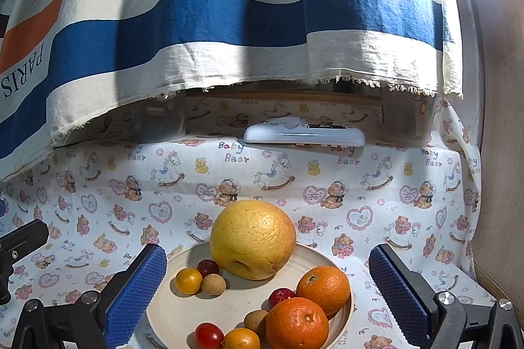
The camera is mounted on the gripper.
Question: Give me the width of the big yellow pomelo at pixel 251,235, please. A rough figure will do. Don't use digits.
Answer: eighty-four millimetres

Question: Estimate depth: the cream plate at pixel 174,314. A rough figure will do. Don't use digits.
Answer: one hundred ninety-two millimetres

Question: distance from camera to the big yellow pomelo at pixel 251,235? A rough figure will do. Don't use digits.
Answer: two hundred twenty-two millimetres

Question: what depth is the white remote at pixel 289,131 at
A rough figure will do. Don't use digits.
Answer: two hundred seventy-three millimetres

